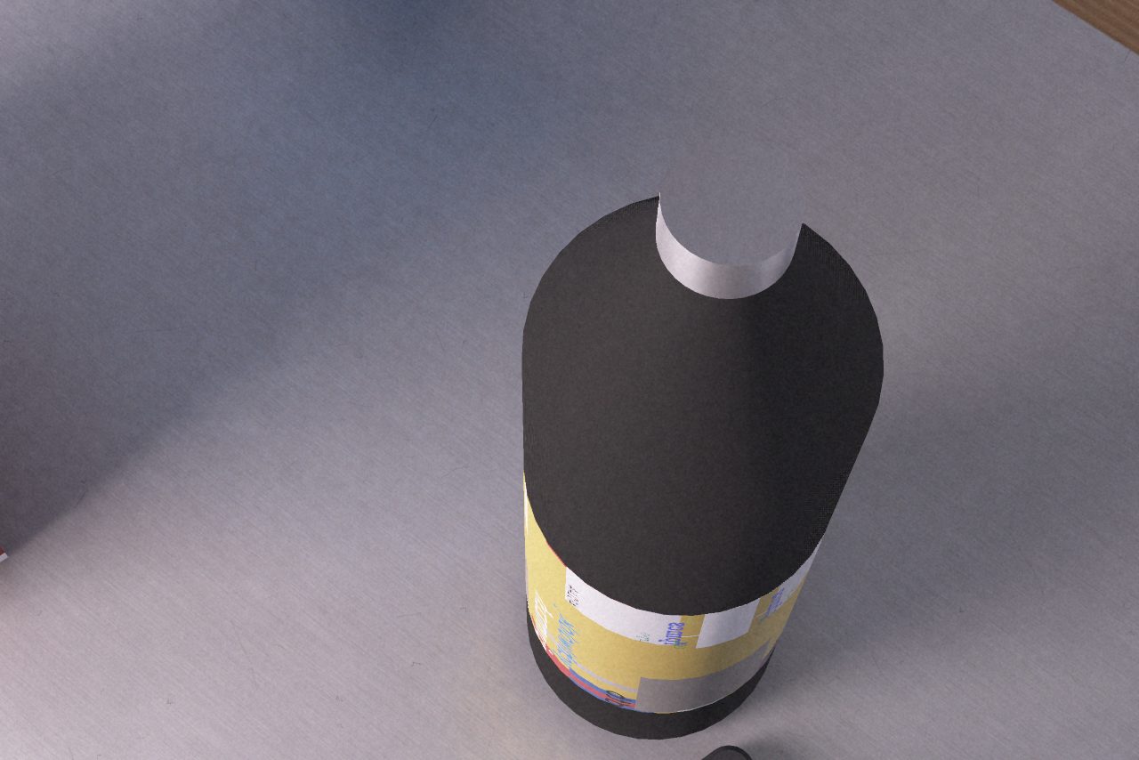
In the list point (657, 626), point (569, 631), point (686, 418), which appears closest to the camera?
point (686, 418)

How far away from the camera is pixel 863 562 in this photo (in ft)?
2.291

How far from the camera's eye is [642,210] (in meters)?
0.456

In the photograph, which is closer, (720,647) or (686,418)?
(686,418)

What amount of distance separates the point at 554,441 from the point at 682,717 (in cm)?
20.9

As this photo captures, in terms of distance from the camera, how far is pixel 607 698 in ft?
2.074

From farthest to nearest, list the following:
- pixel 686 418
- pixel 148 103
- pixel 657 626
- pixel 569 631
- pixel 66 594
pixel 148 103, pixel 66 594, pixel 569 631, pixel 657 626, pixel 686 418

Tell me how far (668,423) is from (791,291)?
42 mm

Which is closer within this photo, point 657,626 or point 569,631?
point 657,626

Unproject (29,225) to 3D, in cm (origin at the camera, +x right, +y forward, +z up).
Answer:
(-20.5, 74.5, 5.9)

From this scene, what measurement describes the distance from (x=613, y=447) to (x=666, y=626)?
105 mm

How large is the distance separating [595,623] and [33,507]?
24.5 centimetres

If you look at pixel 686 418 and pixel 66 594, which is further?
pixel 66 594

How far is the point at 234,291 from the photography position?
0.736m

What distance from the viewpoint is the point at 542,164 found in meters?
0.759

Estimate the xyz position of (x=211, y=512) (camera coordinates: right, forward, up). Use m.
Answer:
(-0.128, 0.702, -0.047)

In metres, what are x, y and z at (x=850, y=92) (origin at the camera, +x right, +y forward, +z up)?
(0.111, 0.773, 0.114)

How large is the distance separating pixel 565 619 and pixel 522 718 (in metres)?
0.104

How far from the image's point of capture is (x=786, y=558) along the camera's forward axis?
50.7 centimetres

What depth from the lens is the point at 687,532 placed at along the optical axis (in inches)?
18.29

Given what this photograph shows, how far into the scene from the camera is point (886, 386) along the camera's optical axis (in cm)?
72.5

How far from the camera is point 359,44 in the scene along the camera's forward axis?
30.65 inches

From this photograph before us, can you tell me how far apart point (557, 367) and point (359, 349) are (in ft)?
0.917
